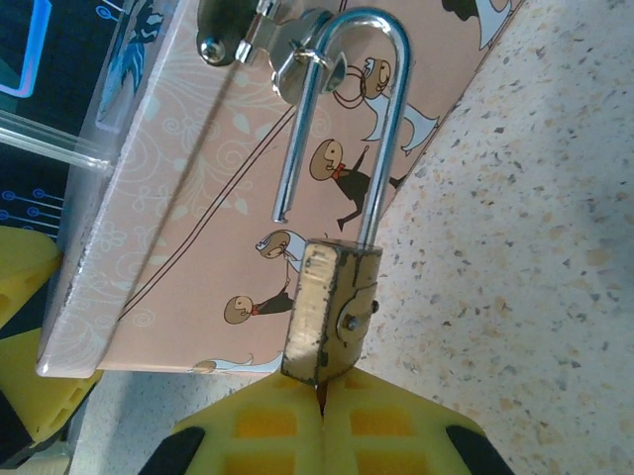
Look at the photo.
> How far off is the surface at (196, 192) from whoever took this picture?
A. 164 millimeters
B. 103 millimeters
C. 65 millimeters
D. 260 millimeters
B. 103 millimeters
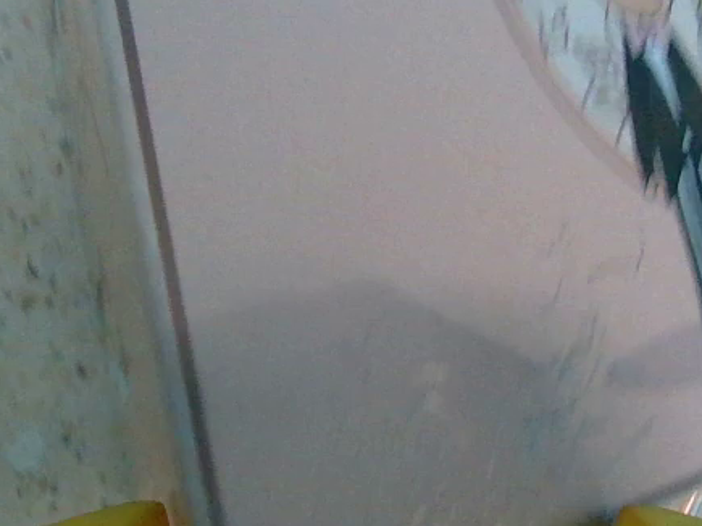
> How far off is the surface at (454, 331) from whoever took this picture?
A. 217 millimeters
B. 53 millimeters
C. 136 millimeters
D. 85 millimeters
D. 85 millimeters
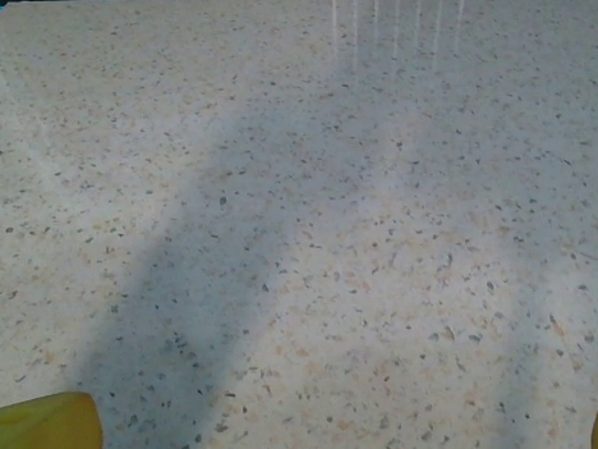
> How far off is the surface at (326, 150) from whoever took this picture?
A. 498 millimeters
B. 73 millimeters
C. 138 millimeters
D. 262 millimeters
D. 262 millimeters
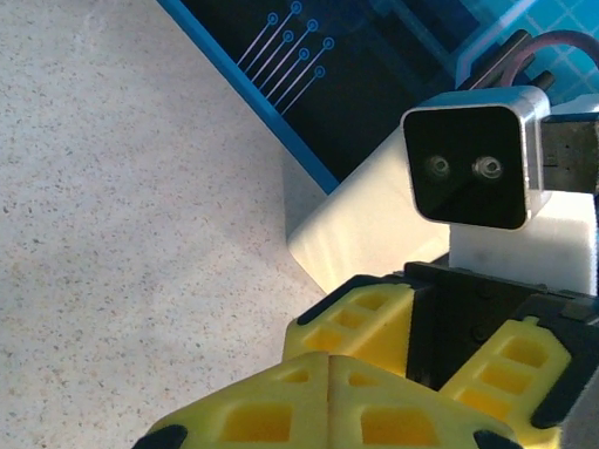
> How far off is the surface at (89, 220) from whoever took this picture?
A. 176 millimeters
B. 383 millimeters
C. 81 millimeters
B. 383 millimeters
